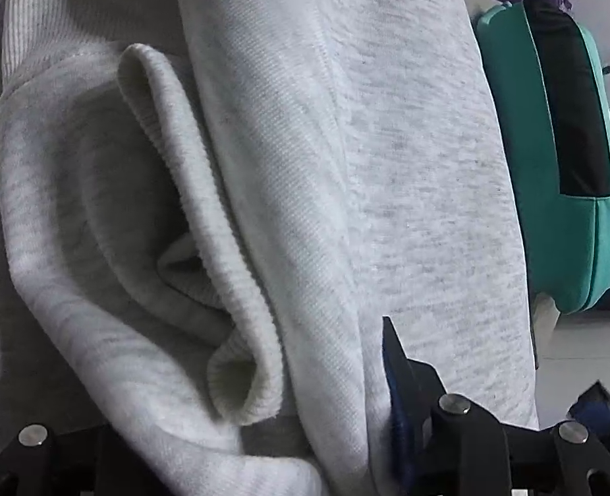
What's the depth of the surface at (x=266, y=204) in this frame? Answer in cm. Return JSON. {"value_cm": 7.7}
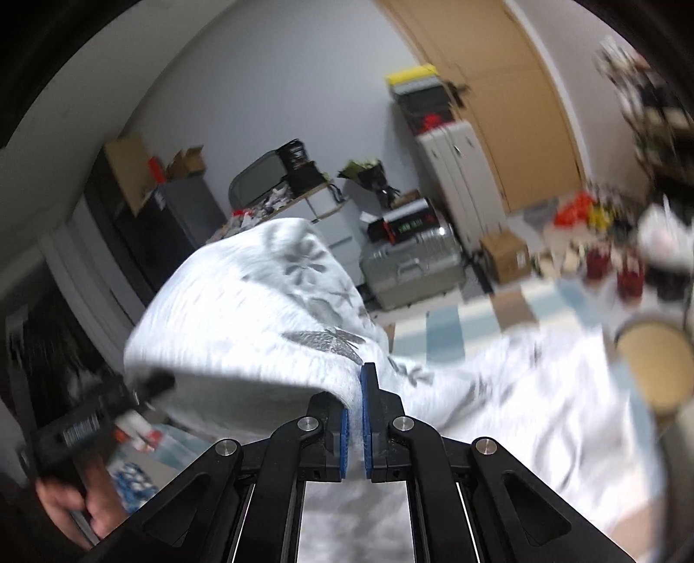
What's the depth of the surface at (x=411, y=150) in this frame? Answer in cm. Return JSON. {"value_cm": 147.0}
